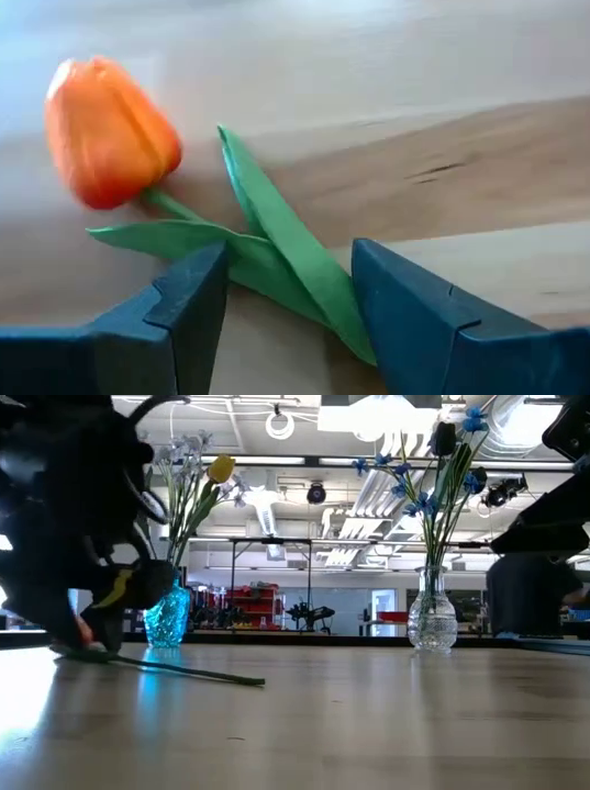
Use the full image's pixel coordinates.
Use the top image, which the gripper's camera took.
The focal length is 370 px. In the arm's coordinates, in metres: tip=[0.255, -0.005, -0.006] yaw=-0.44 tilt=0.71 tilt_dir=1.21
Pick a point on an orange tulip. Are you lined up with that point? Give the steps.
Orange tulip: at (108, 130)
Where the gripper would land if lowered straight down: (294, 258)
Gap right in the image ≈ -0.052 m
Gap up in the image ≈ 0.034 m
Image right, in the arm's axes = (cos(yaw), sin(yaw)) = (cos(-0.44), sin(-0.44)) = (0.905, -0.426)
Image up, in the arm's axes = (-sin(yaw), cos(yaw)) = (0.426, 0.905)
Move = gap right × image right + gap up × image up = -0.052 × (0.905, -0.426) + 0.034 × (0.426, 0.905) = (-0.033, 0.053) m
New position = tip + move = (0.255, -0.005) + (-0.033, 0.053) = (0.222, 0.048) m
Distance to move = √((-0.033)² + 0.053²) = 0.062 m
Lined up (within 0.02 m)? 0.062 ≥ 0.02, so no
